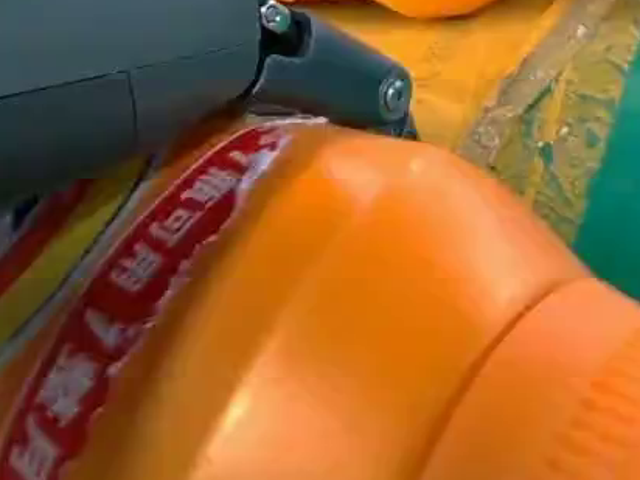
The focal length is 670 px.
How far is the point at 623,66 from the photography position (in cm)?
20.8

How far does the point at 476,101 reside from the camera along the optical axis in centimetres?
21.1

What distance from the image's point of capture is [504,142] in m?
0.199

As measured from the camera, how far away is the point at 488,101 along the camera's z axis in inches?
8.27

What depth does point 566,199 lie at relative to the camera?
0.586 feet
